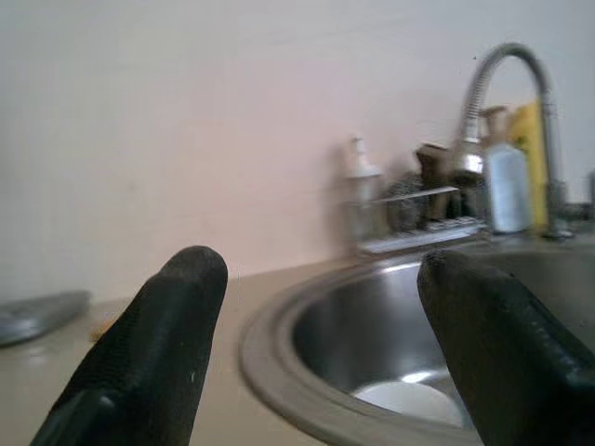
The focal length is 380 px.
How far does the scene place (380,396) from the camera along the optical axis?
0.44 m

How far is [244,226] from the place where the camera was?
587 millimetres

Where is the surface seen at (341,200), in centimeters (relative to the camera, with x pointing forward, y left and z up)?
(58.8, -6.3, 3.4)

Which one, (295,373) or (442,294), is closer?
(442,294)

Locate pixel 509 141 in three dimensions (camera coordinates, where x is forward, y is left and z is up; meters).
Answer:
(0.550, -0.303, 0.117)

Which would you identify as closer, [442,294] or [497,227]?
[442,294]

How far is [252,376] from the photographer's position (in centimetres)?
26.0

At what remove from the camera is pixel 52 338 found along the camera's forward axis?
0.46m

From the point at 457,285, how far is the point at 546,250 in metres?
0.48

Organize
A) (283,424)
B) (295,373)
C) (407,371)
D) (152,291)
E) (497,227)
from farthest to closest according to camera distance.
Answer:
(497,227) → (407,371) → (295,373) → (283,424) → (152,291)

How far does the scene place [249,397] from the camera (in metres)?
0.25

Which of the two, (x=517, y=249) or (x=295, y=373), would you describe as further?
(x=517, y=249)

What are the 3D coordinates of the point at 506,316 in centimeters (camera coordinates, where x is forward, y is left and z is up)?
(6.7, -3.7, -1.7)

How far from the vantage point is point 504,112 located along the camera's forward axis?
557mm

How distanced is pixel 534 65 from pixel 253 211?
1.380 feet

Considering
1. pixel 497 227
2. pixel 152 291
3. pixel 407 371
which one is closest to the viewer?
pixel 152 291

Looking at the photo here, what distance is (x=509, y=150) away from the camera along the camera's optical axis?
0.54m

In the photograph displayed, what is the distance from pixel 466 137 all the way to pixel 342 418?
0.953 ft

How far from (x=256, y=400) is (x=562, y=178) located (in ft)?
2.01

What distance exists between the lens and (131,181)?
573 millimetres

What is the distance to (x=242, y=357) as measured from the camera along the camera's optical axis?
29.0 cm

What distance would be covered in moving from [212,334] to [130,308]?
0.03m

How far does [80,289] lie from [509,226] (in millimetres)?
651
